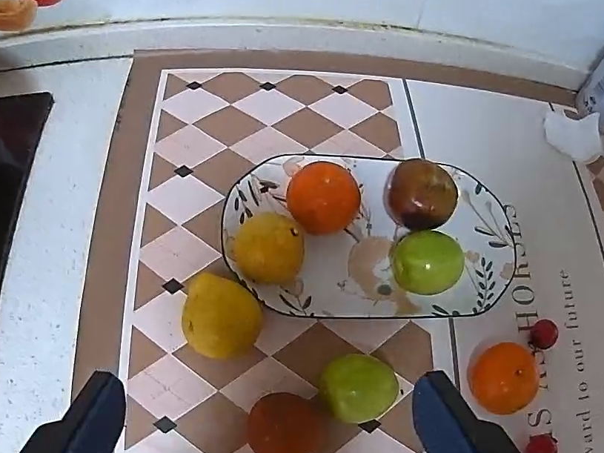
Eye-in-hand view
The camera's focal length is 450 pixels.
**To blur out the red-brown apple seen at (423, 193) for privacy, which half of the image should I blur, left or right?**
right

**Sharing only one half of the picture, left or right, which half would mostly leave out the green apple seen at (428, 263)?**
left

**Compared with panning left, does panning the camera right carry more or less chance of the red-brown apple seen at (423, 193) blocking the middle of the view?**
more

